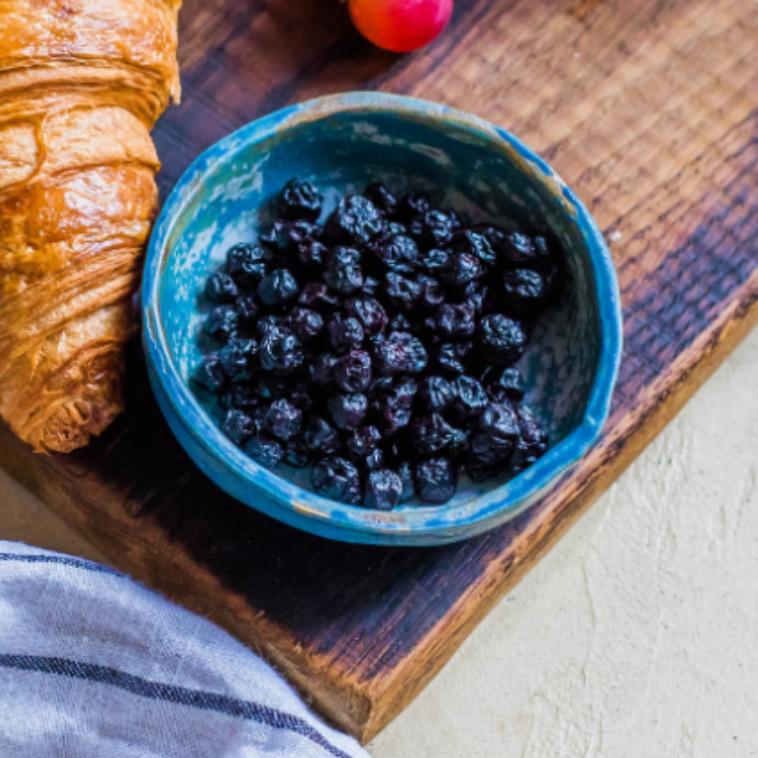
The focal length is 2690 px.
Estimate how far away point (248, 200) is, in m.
0.602
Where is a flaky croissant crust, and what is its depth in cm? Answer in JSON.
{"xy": [8, 33], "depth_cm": 57.1}
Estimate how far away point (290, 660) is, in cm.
57.4
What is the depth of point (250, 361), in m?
0.570
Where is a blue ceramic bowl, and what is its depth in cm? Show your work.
Position in the image: (403, 167)
Edges: (164, 212), (613, 374)
Size in pixels = sqrt((613 - 164)**2 + (374 - 212)**2) = 477 px
Real size ~ 10.4 cm
Distance = focal length * real size / size in pixels = 2690 * 10.4 / 477 = 58.6 cm
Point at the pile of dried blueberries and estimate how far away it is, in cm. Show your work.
Position in the image: (378, 345)
Edges: (205, 324), (518, 365)
Size in pixels = sqrt((518 - 205)**2 + (365 - 324)**2) = 316 px
Real size ~ 6.7 cm
Distance = focal length * real size / size in pixels = 2690 * 6.7 / 316 = 57.0 cm
